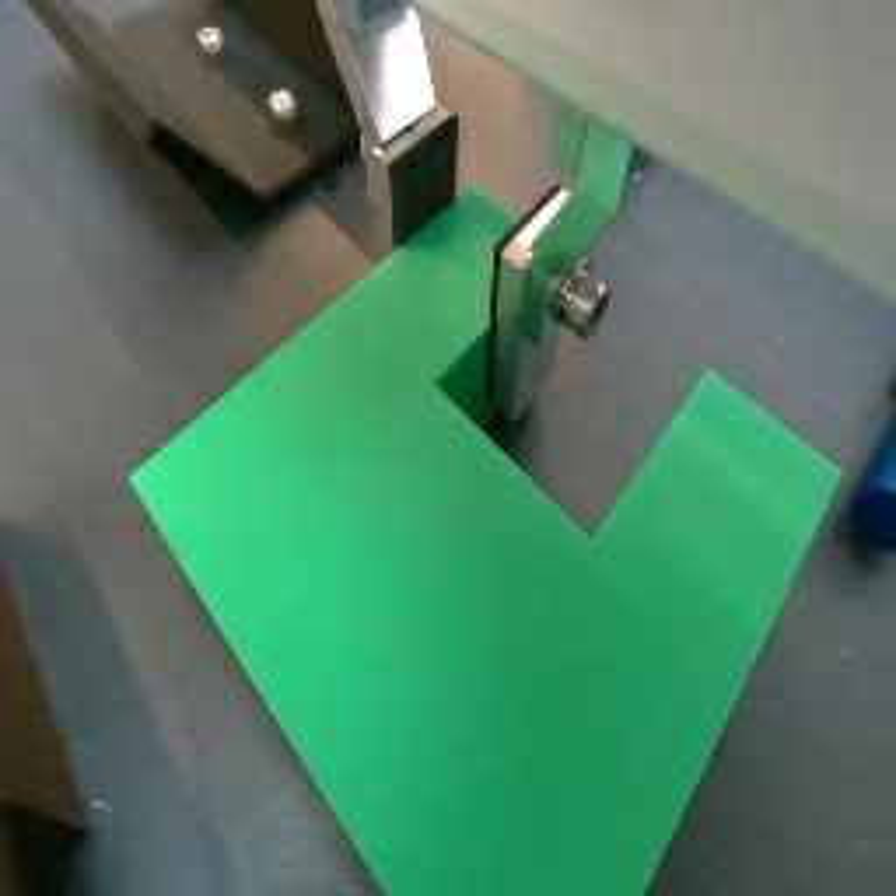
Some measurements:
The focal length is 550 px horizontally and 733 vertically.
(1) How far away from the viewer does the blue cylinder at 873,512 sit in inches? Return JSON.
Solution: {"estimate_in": 5.1}
